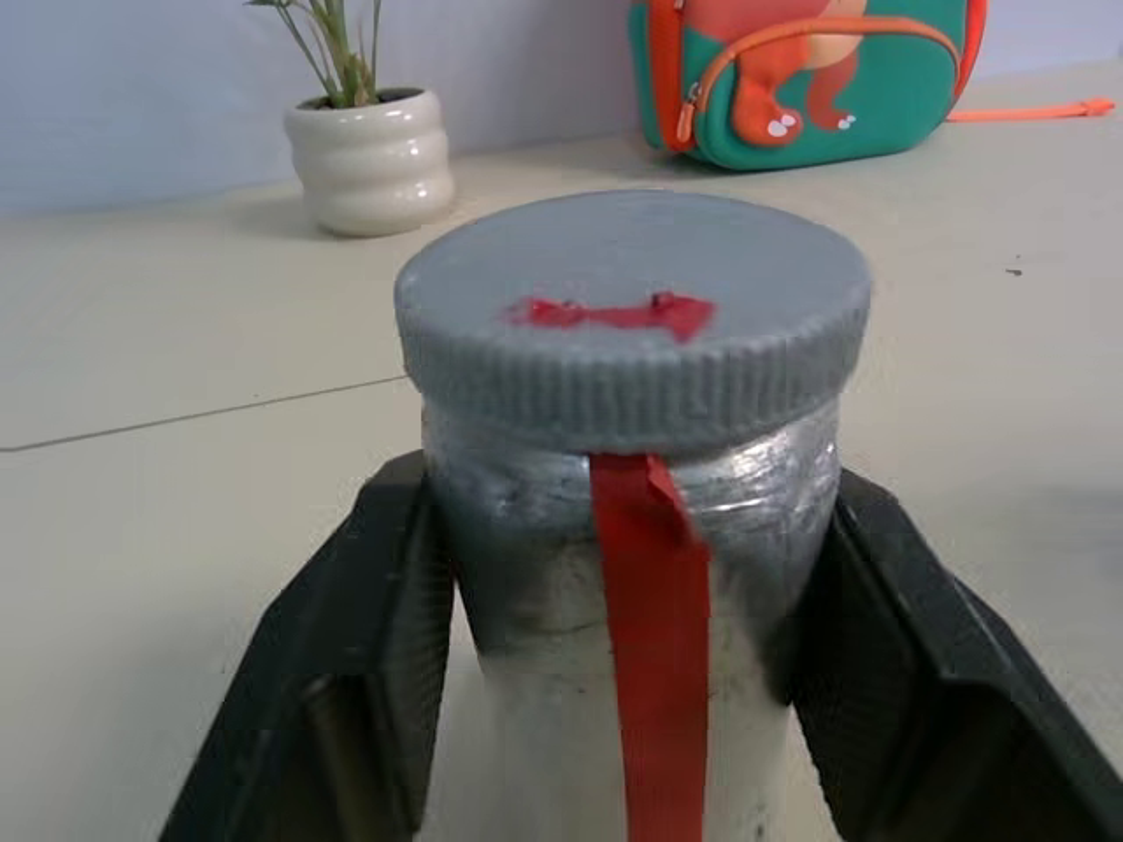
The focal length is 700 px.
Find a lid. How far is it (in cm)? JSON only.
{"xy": [630, 314], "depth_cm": 6.1}
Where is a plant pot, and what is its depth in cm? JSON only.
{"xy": [369, 164], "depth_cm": 44.9}
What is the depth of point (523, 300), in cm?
6.5
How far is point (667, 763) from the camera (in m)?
0.072
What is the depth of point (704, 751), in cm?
7.3
